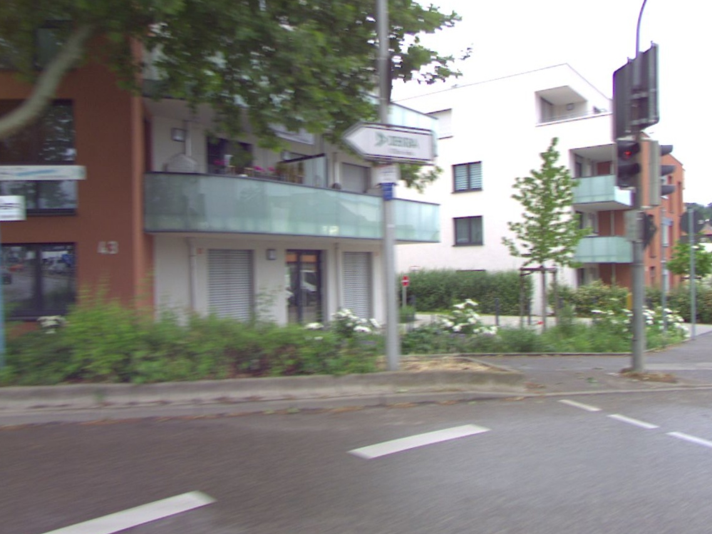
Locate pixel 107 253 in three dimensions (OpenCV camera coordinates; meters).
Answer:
(-5.09, -0.27, 12.22)

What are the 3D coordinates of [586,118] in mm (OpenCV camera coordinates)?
(11024, -6929, 31675)

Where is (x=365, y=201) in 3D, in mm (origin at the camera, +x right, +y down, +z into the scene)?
(242, -1840, 18198)

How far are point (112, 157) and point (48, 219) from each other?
1784mm

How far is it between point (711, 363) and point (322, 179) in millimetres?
10199

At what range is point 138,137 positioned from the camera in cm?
1285

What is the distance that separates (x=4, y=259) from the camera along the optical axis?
12649mm

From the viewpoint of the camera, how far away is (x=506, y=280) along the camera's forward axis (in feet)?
102

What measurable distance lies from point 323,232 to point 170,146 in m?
4.51

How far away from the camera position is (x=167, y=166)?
13418 mm

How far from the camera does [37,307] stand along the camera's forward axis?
1458cm

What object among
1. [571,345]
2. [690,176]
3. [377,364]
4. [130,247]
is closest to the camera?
[377,364]

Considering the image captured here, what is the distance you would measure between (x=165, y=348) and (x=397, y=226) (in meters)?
13.5

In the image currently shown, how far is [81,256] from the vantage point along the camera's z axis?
39.9 feet

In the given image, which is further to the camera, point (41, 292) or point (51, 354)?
point (41, 292)

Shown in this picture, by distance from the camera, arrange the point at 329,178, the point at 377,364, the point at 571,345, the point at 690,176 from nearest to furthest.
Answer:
the point at 377,364, the point at 571,345, the point at 329,178, the point at 690,176

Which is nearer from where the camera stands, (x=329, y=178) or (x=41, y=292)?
(x=41, y=292)

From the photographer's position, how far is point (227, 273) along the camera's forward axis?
54.8 ft

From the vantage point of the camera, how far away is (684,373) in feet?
29.5

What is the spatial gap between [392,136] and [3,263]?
9679 millimetres

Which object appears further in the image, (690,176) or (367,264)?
(690,176)

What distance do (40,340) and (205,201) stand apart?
711 cm

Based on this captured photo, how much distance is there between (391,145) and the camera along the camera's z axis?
747 cm
